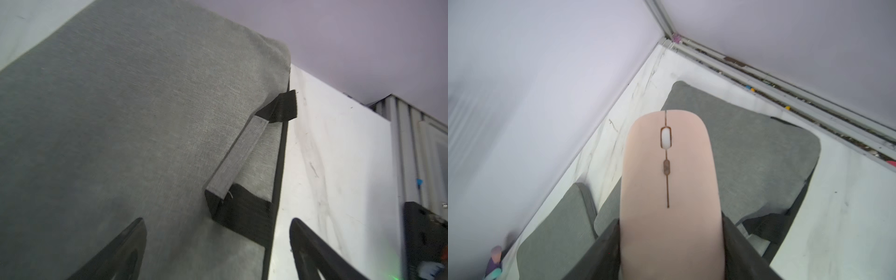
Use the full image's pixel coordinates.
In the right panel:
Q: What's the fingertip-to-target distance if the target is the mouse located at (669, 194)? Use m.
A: The fingertips are 0.026 m from the mouse located at (669, 194).
